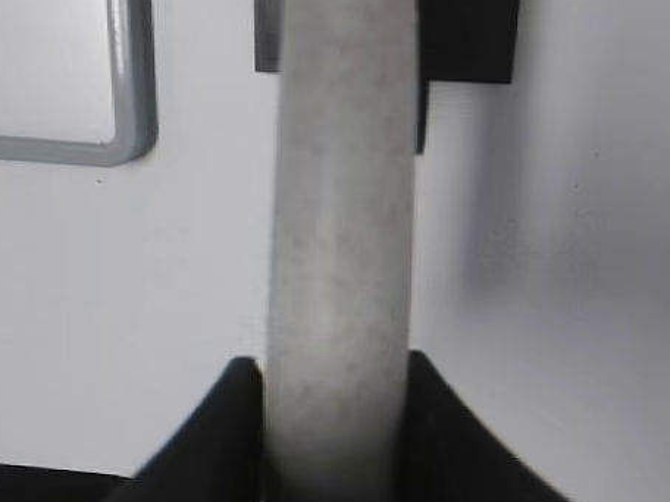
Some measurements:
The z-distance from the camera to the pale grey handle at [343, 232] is 85mm.
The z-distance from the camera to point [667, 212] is 232mm.
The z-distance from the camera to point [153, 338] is 267mm.
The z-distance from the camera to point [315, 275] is 87mm.
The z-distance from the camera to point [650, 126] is 224mm.
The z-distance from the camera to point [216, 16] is 225mm.
